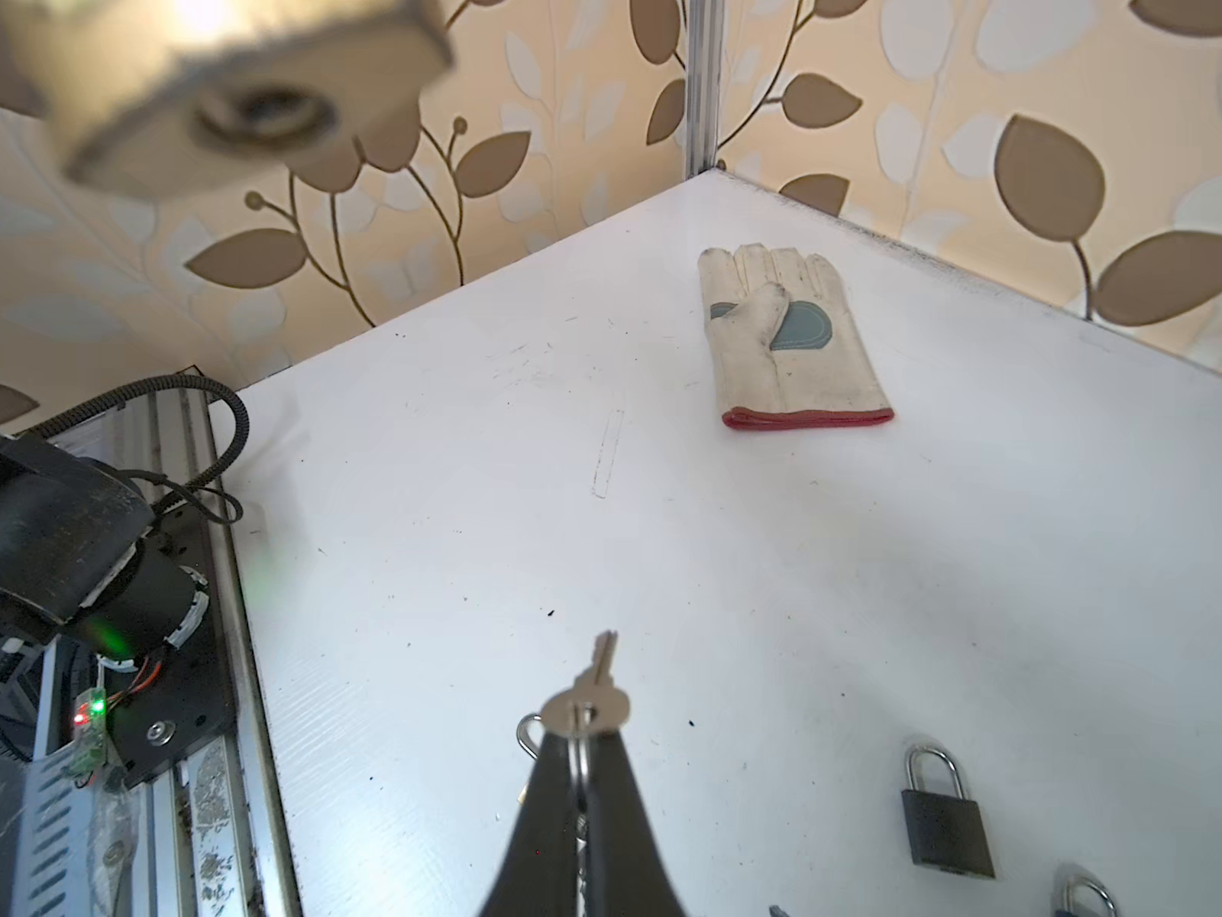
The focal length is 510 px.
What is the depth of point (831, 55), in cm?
57.5
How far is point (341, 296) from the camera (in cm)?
62.4
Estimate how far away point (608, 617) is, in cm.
33.7
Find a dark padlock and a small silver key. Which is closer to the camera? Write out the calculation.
Dark padlock: pixel (944, 819), depth ≈ 24.4 cm
Small silver key: pixel (588, 708), depth ≈ 9.1 cm
Comparison: 9.1 < 24.4
Closer: small silver key
